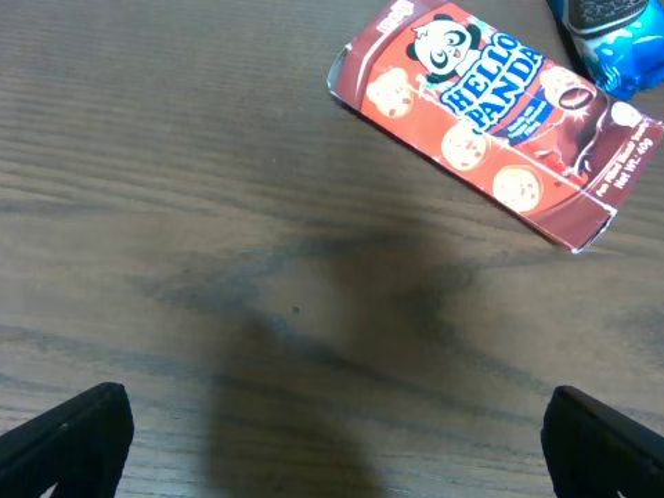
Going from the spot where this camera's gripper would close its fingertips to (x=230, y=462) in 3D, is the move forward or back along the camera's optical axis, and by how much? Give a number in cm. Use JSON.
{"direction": "forward", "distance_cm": 8.4}

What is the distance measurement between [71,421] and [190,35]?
0.241 meters

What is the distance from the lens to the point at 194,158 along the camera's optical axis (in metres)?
0.229

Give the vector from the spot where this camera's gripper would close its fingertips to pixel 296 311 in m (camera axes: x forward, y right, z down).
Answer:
(0.107, -0.015, -0.006)

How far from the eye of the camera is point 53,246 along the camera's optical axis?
0.209 metres

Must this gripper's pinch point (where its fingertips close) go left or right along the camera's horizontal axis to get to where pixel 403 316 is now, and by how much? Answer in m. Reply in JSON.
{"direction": "right", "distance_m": 0.033}

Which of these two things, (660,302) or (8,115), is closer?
(660,302)

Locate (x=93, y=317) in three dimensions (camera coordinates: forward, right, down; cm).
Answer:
(19.8, -10.6, 3.0)

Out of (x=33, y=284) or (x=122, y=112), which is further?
(x=122, y=112)

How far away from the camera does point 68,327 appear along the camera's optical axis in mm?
196

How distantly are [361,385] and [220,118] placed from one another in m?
0.154

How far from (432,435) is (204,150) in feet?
0.568

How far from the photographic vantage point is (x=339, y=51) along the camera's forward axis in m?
0.258

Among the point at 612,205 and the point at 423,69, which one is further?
the point at 423,69

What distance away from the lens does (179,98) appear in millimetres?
242

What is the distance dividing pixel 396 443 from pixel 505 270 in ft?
0.309

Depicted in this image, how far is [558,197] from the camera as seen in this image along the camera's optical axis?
0.630 ft

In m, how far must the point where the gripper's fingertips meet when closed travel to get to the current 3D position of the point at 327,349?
0.102

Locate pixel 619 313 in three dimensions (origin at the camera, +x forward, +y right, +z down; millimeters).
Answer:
(207, 134, 30)

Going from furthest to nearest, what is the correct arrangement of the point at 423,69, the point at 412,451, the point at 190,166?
the point at 190,166
the point at 423,69
the point at 412,451

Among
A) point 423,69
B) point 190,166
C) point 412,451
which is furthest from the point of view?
point 190,166

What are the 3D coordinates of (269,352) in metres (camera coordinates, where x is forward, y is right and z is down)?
(0.195, -0.027, 0.045)

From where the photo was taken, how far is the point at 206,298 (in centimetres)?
20.3

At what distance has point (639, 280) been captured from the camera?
213mm

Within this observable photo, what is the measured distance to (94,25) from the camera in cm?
25.9

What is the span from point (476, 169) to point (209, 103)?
5.65 inches

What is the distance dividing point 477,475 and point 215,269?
0.143 meters
